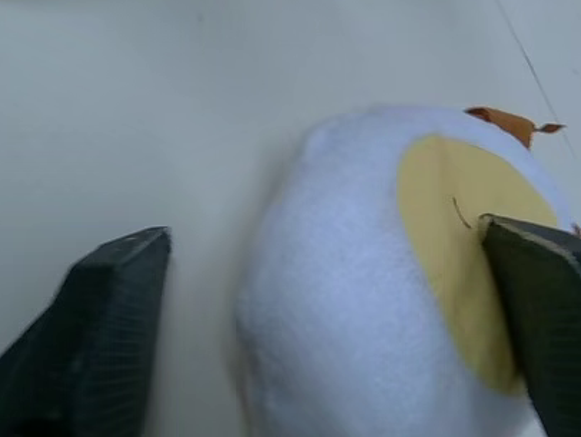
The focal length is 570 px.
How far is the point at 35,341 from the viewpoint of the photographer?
0.066m

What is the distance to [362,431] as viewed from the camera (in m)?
0.080

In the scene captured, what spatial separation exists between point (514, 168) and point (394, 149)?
3.1cm

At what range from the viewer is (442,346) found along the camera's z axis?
0.280 ft

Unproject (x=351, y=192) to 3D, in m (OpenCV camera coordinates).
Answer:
(0.010, -0.004, 0.091)

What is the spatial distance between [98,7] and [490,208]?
90mm

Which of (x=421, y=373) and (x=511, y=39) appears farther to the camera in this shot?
(x=511, y=39)

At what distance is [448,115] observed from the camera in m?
0.118

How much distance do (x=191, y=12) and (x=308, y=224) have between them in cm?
7.2

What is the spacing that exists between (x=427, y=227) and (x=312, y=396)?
0.033 meters

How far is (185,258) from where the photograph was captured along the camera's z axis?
10.9 centimetres

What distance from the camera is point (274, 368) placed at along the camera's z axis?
8.5cm

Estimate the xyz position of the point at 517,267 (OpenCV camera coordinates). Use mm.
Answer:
(35, 7, 89)

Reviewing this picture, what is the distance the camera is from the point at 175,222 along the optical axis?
11.1 centimetres

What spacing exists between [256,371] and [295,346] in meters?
0.012

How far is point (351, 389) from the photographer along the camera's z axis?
8.0cm

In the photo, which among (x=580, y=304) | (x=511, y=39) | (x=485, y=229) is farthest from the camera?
(x=511, y=39)

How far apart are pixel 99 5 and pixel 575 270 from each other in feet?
0.337

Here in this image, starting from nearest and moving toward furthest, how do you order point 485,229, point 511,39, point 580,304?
point 580,304
point 485,229
point 511,39

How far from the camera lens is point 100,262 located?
0.250ft

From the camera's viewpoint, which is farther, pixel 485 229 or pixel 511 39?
pixel 511 39

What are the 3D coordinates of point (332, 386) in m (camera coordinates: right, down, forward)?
(0.006, 0.023, 0.080)

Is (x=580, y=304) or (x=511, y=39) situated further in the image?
(x=511, y=39)
